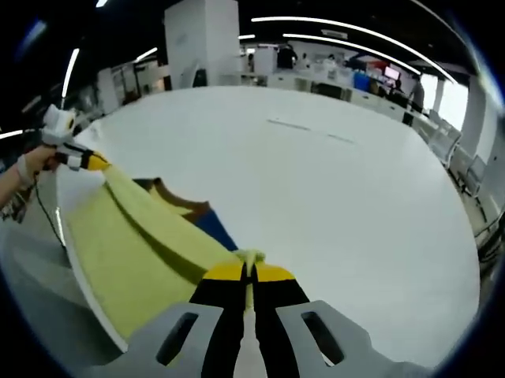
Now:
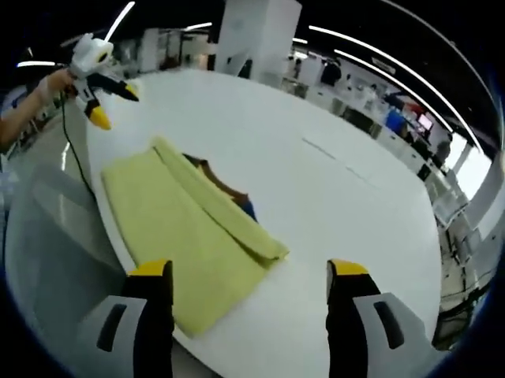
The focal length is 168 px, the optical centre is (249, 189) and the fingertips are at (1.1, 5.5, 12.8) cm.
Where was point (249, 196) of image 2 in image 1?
[210, 203]
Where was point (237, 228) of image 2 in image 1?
[185, 249]
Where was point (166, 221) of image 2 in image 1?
[119, 259]
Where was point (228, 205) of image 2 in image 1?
[176, 224]
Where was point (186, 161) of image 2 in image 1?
[136, 187]
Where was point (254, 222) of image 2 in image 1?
[207, 235]
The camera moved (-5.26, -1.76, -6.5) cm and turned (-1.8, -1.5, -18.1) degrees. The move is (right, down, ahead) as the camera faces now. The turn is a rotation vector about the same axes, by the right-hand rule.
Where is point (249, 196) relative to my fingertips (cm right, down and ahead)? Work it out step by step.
Match in image 1: (210, 203)
Lens distortion: small
Without the rotation = (210, 203) rotated by (1.8, 1.5, 18.1) degrees = (213, 186)
Shift in x = 213 - 249 = -36 px
Pixels from centre = 213 - 249 = -36 px
Depth = (focal length * move right - pixels from centre * move ahead) / shift = (168 * (-5.26) - (-36) * (-6.5)) / (-36) = (-883.68 - 234) / (-36) = -1117.68 / (-36) = 31.0 cm
Right of the camera = (x - centre x) * depth / focal length = (249 - 249) * 31.0 / 168 = 0.0 cm
Down from the camera = (y - centre y) * depth / focal length = (196 - 189) * 31.0 / 168 = 1.3 cm
From the fingertips = (right, down, depth) - fingertips = (0.0, 1.3, 31.0) - (1.1, 5.5, 12.8) = (-1.1, -4.2, 18.2) cm
Is that point where the fingertips would close? no
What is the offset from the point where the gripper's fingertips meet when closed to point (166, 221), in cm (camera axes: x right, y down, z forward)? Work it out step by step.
Match in image 1: (119, 259)
Lens distortion: too large to triangulate
Depth by eye: about 22.7 cm
Right of the camera: about -12.5 cm
Down from the camera: about 4.8 cm
From the fingertips = (right, down, depth) - fingertips = (-12.5, 4.8, 22.7) - (1.1, 5.5, 12.8) = (-13.6, -0.7, 9.9) cm
Is that point where the fingertips would close? no
